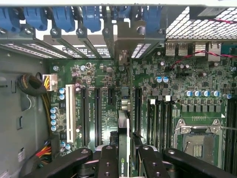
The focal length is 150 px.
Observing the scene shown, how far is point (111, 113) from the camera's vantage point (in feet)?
0.742

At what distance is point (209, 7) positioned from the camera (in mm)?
74

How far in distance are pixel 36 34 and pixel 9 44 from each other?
33 millimetres

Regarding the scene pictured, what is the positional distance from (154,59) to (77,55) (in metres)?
0.112

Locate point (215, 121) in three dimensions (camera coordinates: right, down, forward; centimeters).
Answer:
(15.2, 4.9, 22.5)

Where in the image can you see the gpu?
[123, 141]

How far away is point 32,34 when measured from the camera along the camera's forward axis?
11.2 centimetres

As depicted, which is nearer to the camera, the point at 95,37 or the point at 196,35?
the point at 95,37

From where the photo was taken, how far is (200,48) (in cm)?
19.2

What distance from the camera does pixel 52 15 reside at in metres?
0.106

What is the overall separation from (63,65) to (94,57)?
5.1 cm

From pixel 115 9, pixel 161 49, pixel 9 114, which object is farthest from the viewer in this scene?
pixel 161 49

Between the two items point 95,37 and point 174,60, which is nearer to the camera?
point 95,37

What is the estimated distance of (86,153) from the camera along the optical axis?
0.098 m

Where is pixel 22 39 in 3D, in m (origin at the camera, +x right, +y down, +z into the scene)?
(-0.075, -0.041, 0.113)

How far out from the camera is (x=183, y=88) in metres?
0.223

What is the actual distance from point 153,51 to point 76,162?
7.06 inches

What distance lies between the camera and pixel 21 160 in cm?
17.1
